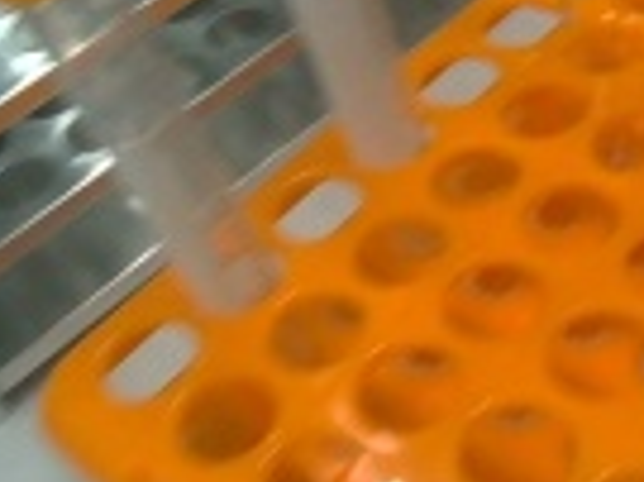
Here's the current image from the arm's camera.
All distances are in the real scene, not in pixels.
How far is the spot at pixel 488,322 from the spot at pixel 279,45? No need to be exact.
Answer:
about 0.11 metres
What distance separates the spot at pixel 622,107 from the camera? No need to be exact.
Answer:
about 0.20 metres
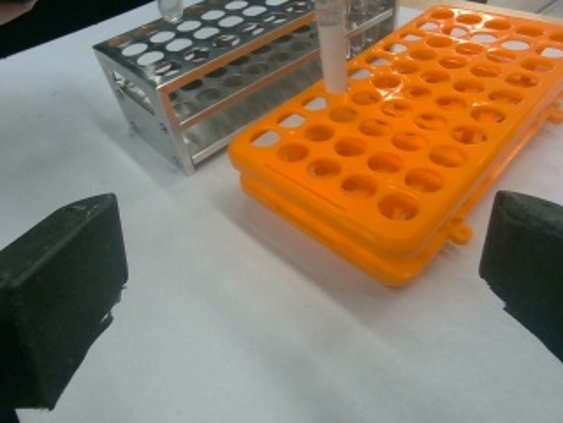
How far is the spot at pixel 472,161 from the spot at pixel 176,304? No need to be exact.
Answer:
about 0.17 metres
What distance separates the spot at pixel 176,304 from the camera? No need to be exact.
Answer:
about 0.21 metres
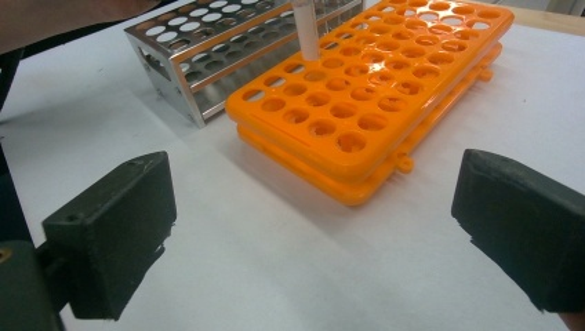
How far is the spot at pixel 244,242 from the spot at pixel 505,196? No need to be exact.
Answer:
about 0.16 metres
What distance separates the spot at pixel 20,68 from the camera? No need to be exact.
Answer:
about 0.44 metres
